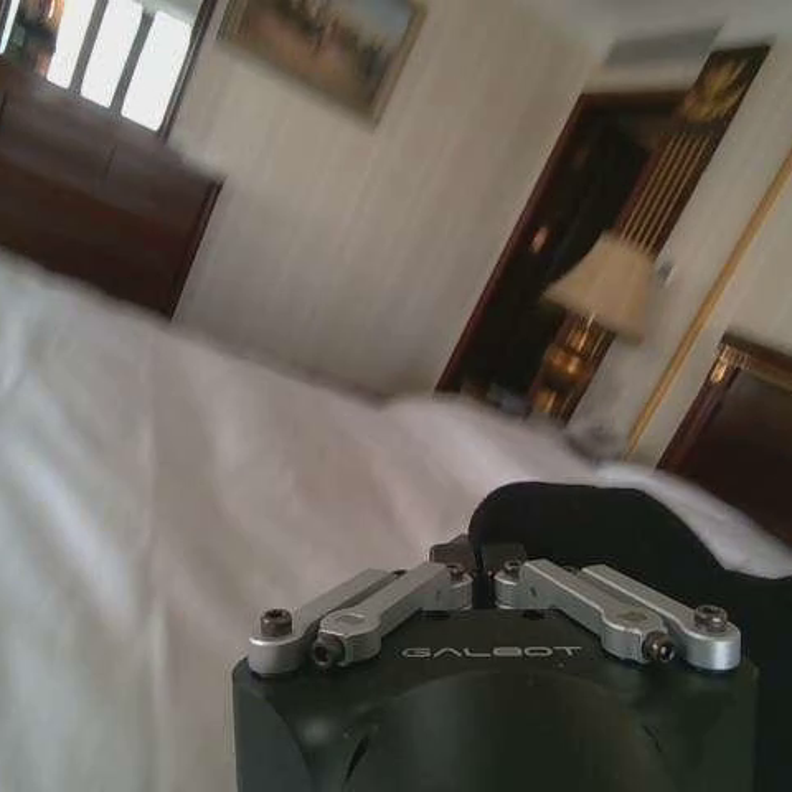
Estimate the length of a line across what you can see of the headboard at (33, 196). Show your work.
Real size ≈ 60.6 cm
Edges: (14, 252), (70, 95)
Size in pixels = √((70 − 14)² + (252 − 95)²) = 167 px
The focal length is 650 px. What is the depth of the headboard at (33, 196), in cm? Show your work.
Distance = focal length × real size / size in pixels = 650 × 60.6 / 167 = 235.9 cm
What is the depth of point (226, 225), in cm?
307.9
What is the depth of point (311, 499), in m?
0.89
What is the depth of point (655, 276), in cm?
262.3
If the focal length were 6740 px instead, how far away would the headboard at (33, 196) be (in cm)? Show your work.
Distance = focal length × real size / size in pixels = 6740 × 60.6 / 167 = 2445.8 cm
